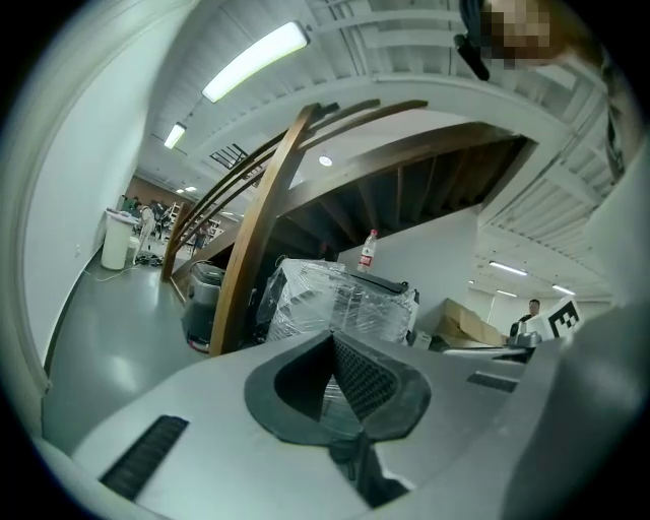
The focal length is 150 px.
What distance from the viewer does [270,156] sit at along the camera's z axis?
3.819 ft

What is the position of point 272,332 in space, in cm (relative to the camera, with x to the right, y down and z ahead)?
(-27.8, 37.8, 70.6)

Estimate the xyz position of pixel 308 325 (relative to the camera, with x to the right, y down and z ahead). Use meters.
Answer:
(-0.086, 0.297, 0.638)

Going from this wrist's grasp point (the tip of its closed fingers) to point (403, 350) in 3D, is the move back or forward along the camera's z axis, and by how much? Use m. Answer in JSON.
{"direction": "back", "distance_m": 0.038}

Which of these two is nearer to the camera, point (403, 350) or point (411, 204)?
point (403, 350)

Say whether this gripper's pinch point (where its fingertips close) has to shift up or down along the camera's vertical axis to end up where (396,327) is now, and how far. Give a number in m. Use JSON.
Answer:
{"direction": "down", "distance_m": 0.245}

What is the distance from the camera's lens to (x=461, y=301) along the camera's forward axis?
1.512m

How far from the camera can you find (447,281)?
5.282 ft

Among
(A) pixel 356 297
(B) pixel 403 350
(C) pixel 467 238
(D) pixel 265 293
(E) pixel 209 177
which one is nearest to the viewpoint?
(B) pixel 403 350

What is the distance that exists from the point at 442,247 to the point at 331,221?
143.3cm

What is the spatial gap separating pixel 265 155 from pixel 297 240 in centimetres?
84.2

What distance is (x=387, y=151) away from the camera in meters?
0.817

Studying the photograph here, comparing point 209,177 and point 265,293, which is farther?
point 209,177

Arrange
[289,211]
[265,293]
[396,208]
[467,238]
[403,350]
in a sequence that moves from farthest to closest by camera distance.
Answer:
[467,238] → [396,208] → [289,211] → [265,293] → [403,350]

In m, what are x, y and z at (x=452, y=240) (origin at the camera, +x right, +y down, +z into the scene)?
(1.593, -0.230, 1.637)

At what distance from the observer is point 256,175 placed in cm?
112.1

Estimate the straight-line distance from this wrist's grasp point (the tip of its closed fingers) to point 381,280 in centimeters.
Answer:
59.6

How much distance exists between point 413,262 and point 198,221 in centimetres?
274.1

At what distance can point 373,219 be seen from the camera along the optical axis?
58.35 inches

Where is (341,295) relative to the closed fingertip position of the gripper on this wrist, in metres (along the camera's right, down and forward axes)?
(0.051, 0.102, 0.521)

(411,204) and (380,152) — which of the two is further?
(411,204)

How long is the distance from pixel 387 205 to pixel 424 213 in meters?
0.808

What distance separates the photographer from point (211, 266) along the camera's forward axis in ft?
3.951

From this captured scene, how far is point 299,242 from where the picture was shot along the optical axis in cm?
153.8

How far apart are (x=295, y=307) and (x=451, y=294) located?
191.8 cm

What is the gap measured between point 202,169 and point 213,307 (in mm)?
3945

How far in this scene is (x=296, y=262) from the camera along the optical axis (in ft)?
2.513
